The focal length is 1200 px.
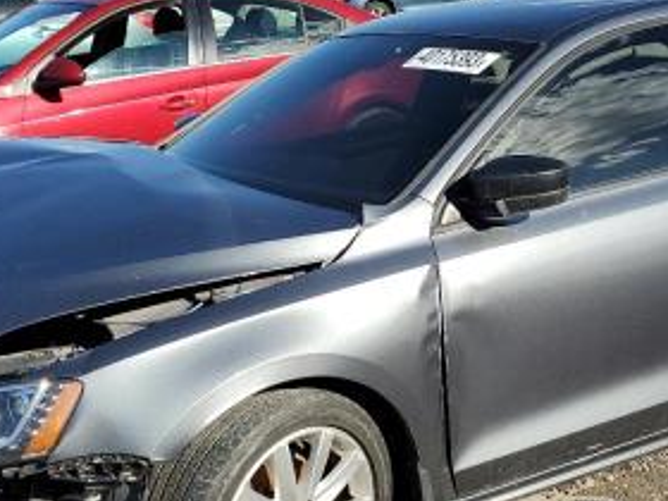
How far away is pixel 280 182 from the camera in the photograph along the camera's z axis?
146 inches

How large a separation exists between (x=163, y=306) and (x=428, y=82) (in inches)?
50.3

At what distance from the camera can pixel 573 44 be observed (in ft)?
12.1

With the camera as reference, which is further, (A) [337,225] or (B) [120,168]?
(B) [120,168]

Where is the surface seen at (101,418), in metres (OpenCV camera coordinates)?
(-0.54, 0.39, 2.80)

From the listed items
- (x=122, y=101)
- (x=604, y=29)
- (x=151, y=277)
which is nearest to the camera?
(x=151, y=277)

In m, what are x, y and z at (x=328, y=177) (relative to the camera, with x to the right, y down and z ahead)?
(-0.02, -0.22, 3.63)

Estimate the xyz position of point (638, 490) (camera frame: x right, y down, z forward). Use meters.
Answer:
(1.06, 0.84, 4.09)

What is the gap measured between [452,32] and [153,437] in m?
1.87

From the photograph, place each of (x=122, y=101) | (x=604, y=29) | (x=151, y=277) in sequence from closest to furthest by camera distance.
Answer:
(x=151, y=277), (x=604, y=29), (x=122, y=101)

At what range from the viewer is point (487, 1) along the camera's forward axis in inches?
170

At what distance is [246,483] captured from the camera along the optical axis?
9.74 ft

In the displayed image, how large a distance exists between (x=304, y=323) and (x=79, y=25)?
448 cm

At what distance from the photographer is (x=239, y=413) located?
2951 millimetres

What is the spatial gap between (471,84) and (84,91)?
3852 millimetres

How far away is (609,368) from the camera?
3.55 metres

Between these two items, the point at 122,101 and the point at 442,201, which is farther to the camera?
the point at 122,101

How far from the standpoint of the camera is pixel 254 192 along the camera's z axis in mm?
3630

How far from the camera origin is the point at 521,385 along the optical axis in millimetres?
3385

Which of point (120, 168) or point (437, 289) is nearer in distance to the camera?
point (437, 289)

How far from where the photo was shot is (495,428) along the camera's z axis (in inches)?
132

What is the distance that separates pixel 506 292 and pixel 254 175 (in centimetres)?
94

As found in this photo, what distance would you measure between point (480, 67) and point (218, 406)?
1439 mm
